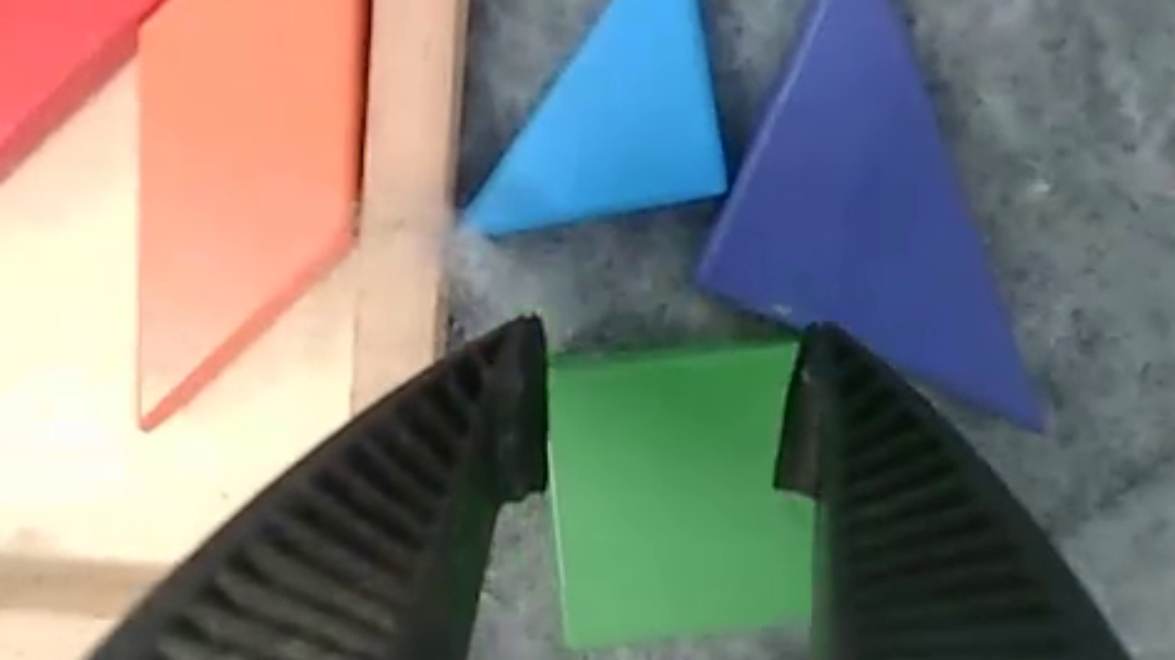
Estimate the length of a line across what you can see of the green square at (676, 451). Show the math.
Real size ≈ 3.5 cm
Endpoints: (668, 349), (691, 635)
Apparent size = √((691 − 668)² + (635 − 349)²) = 287 px
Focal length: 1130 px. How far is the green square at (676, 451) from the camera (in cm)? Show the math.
Depth = focal length × real size ÷ apparent size = 1130 × 3.5 ÷ 287 = 13.8 cm
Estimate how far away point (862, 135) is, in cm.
13.4
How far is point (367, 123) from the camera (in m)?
0.132
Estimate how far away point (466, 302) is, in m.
0.144
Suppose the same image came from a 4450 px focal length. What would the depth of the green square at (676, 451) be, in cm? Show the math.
Depth = focal length × real size ÷ apparent size = 4450 × 3.5 ÷ 287 = 54.3 cm
